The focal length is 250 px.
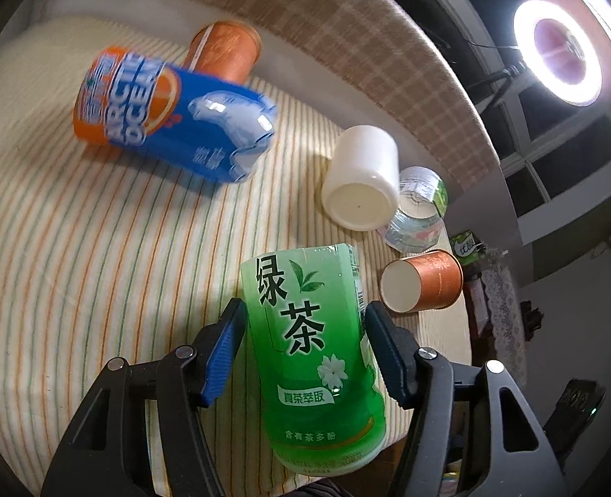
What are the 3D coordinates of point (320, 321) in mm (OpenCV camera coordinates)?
(6, 32, 103)

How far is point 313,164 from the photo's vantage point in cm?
25.3

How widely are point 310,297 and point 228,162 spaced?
0.287 feet

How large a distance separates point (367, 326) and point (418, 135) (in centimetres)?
39.6

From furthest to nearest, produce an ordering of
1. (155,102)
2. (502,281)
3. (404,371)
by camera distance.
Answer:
(502,281), (155,102), (404,371)

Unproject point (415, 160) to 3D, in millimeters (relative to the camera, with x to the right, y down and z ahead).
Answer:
(222, -175, 437)

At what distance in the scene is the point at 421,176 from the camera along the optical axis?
0.866 ft

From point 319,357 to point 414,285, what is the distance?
143mm

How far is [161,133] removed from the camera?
106 mm

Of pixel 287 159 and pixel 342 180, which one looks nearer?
pixel 342 180

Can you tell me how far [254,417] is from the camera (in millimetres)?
121

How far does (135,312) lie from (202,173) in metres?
0.090

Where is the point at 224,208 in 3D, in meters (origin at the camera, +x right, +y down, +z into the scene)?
(-0.057, -0.028, 0.164)

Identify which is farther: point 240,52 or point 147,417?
point 240,52

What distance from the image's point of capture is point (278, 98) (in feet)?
0.872

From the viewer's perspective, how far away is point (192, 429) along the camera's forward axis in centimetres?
4.5

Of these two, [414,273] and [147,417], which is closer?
[147,417]

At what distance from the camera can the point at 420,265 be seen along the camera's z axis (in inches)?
8.37

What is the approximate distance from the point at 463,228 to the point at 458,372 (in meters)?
0.830

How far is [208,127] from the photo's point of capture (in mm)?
112

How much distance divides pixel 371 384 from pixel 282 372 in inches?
1.76

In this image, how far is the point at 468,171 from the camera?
450mm

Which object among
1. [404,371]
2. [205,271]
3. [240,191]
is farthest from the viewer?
[240,191]
